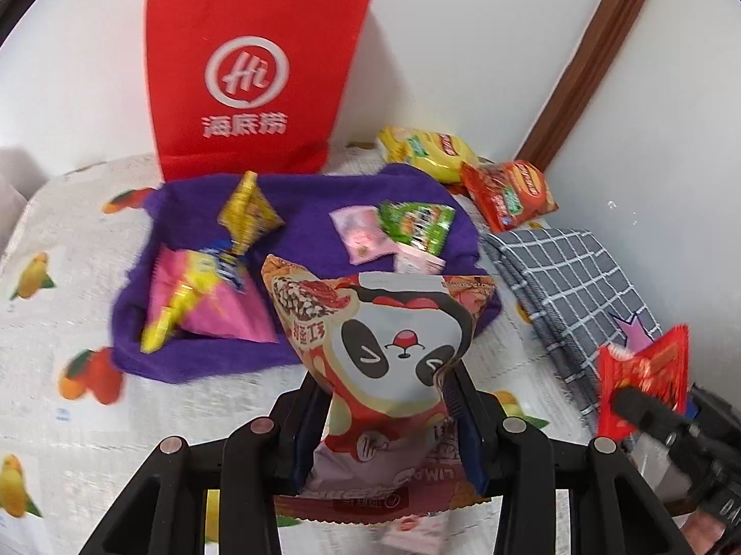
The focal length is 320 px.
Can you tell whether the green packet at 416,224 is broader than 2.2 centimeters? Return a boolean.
True
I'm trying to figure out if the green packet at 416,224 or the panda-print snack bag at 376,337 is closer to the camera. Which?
Should be the panda-print snack bag.
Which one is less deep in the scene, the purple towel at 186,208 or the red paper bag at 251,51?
The red paper bag is closer to the camera.
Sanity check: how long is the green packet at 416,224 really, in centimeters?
close to 8.2 centimeters
